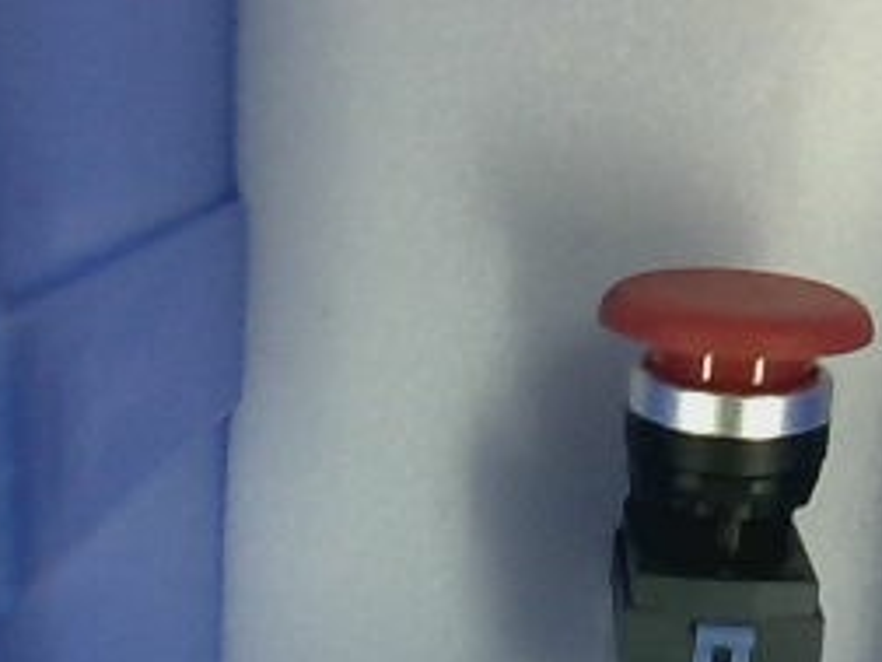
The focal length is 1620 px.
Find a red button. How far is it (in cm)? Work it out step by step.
Position in the image: (722, 327)
Edge pixels: (602, 323), (868, 341)
Apparent size = sqrt((868 - 602)^2 + (341 - 323)^2) = 267 px
True size ≈ 3.8 cm
Distance from the camera = focal length * true size / apparent size = 1620 * 3.8 / 267 = 23.1 cm
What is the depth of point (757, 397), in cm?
22.9
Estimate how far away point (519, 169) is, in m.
0.262
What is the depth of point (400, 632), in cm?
28.3
